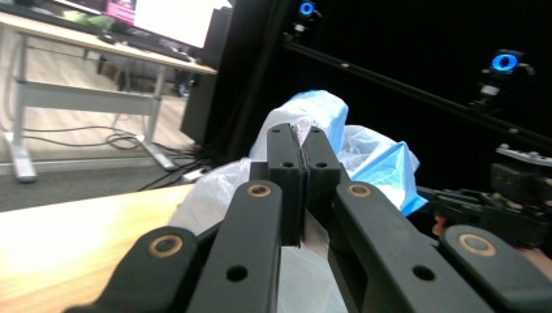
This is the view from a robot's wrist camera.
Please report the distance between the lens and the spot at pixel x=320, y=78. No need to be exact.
It's roughly 145 centimeters from the lens.

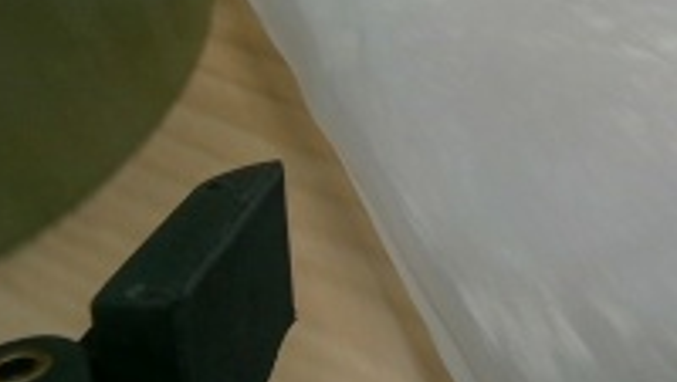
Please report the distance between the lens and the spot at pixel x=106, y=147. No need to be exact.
It's roughly 17 centimeters from the lens.

